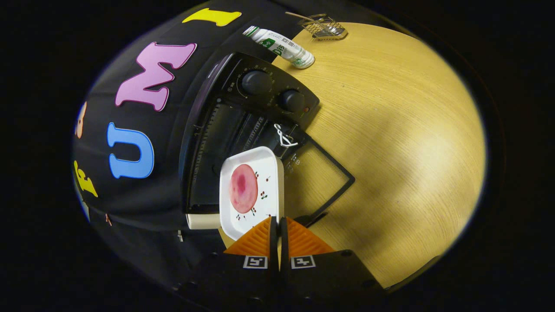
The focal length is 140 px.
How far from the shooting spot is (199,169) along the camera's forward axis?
202 mm

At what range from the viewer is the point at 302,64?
272mm

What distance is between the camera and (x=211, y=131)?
6.91 inches

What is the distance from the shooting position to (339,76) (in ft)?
0.732

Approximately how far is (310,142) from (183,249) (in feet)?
3.170

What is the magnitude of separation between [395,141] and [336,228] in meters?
0.186

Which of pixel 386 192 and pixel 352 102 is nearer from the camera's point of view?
pixel 386 192

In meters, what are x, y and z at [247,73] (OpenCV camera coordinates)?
(-0.040, -0.120, 0.134)

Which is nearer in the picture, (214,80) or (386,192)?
(214,80)

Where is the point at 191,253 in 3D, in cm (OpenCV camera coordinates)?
(-54.8, 64.7, 55.0)

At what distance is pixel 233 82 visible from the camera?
0.445 feet

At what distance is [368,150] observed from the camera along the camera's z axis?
0.189m

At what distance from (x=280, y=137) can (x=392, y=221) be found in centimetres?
23.6

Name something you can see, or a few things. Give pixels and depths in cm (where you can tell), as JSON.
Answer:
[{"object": "toaster oven", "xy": [243, 130]}, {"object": "small wire rack", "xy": [327, 28]}, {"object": "wooden table", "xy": [399, 130], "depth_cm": 15.1}, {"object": "oven door", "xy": [322, 177], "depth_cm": 23.9}, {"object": "white tube", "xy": [279, 45]}, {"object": "white square plate", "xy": [274, 173]}]

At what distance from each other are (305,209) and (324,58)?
402mm

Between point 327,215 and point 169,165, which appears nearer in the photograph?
point 327,215

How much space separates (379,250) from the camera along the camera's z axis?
0.459ft

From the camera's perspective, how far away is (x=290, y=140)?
22.3cm
